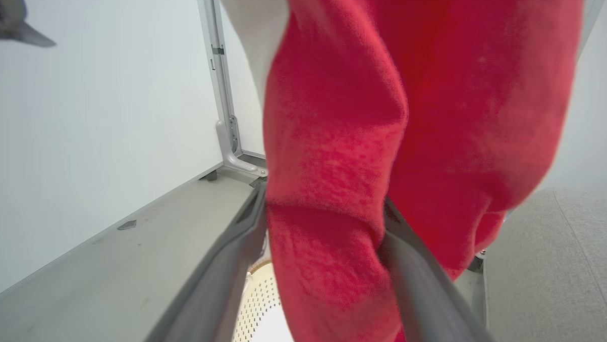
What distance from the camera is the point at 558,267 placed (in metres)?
0.309

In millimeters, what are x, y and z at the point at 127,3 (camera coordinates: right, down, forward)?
(-434, -414, 595)

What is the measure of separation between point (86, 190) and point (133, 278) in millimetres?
260

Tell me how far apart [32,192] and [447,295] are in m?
0.798

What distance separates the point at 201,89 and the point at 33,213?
0.551 meters

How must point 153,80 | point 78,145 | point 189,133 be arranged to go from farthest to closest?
1. point 189,133
2. point 153,80
3. point 78,145

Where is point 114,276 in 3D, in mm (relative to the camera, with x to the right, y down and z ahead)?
(-516, 286, 668)

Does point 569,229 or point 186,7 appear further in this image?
point 186,7

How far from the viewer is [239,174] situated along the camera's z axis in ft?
3.445

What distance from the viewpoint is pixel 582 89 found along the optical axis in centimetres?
52.6

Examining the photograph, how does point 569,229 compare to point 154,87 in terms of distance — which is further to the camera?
point 154,87

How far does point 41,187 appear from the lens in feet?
1.800

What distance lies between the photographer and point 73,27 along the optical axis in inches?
20.44

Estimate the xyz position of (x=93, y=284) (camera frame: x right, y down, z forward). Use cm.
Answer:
(-55.8, 30.0, 64.5)

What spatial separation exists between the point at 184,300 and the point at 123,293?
2.496ft

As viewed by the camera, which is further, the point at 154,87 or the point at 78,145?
the point at 154,87

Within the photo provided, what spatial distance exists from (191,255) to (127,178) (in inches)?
11.40

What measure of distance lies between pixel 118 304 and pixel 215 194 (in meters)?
0.463

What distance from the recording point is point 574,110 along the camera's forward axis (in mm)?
548

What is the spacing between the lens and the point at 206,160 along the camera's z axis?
952 millimetres

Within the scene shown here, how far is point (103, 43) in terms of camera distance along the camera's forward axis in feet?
1.891

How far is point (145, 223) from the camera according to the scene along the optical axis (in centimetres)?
84.8

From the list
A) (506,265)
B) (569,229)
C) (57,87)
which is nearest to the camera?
(569,229)
